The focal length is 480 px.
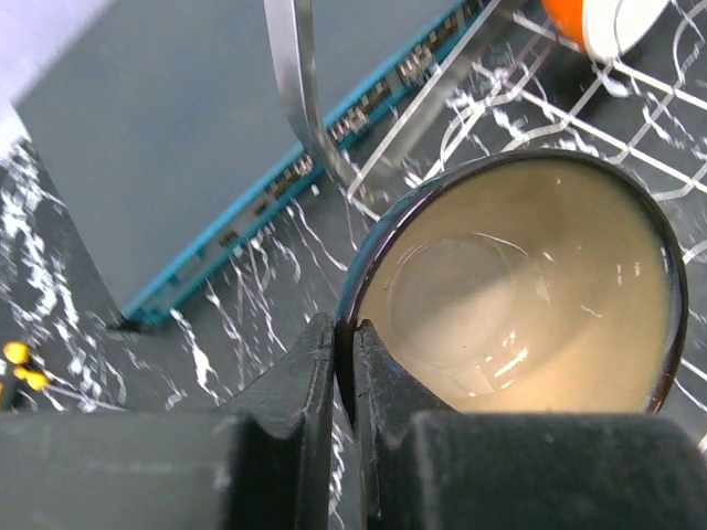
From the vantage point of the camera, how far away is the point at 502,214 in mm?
161

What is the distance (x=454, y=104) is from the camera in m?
0.36

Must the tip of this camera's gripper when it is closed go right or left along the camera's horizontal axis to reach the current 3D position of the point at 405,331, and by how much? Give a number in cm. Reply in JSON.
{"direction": "right", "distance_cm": 2.1}

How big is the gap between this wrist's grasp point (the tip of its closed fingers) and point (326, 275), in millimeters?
220

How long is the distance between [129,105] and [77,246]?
5.88 inches

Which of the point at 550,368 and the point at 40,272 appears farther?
the point at 40,272

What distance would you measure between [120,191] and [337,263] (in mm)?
198

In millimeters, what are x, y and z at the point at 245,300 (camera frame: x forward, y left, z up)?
(387, 87, -29)

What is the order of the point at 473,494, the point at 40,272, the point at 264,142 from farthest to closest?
the point at 40,272, the point at 264,142, the point at 473,494

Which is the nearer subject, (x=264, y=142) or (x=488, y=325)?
(x=488, y=325)

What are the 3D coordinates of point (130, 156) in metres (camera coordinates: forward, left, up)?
(0.409, 0.191, 0.093)

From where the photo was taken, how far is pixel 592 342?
176mm

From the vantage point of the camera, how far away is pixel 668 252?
6.26 inches

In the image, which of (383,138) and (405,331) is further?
(383,138)

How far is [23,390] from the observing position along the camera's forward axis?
44.4 cm

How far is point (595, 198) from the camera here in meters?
0.16

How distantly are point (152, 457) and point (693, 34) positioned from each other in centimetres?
41.0

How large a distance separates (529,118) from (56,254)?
17.81 inches

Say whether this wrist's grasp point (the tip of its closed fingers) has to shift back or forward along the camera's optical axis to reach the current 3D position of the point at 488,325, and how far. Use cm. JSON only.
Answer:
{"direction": "forward", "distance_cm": 2.7}

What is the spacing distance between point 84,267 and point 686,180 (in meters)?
0.50

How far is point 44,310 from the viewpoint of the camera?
460 mm

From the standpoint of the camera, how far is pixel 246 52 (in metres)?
0.39

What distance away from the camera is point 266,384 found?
0.300 ft

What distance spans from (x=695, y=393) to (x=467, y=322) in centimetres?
19.2

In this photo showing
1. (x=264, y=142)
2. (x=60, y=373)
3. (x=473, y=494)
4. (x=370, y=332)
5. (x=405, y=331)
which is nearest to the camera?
(x=473, y=494)

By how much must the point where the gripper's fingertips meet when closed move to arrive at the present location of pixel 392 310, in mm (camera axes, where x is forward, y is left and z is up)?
(9, -16, 4)

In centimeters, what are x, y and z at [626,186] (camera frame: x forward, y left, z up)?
(15.0, -8.6, 2.5)
